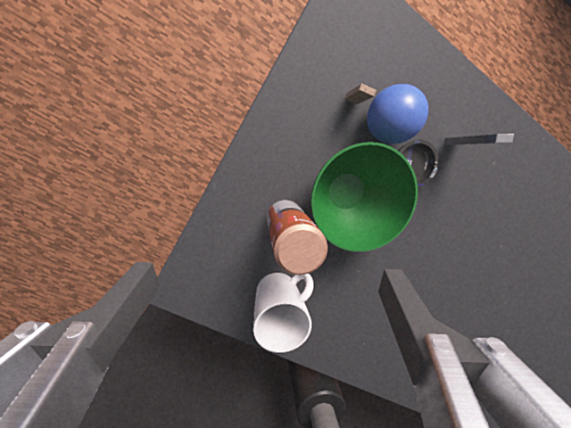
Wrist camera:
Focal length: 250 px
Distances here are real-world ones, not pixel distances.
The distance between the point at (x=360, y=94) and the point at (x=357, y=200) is 15 cm.
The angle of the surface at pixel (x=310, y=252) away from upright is 90°.
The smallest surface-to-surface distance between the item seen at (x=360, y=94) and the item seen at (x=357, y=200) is 6 cm.
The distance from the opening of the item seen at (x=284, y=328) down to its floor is 8 cm.
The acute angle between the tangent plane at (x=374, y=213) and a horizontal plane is 52°.
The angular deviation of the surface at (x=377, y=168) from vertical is 36°.
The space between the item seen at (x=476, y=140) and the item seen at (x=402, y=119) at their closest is 7 cm.
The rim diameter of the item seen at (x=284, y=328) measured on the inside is 7 cm.
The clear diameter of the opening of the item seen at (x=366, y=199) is 13 cm.
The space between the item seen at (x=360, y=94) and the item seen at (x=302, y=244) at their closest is 16 cm.
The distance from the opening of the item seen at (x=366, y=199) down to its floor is 7 cm.
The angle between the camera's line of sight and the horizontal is 74°.
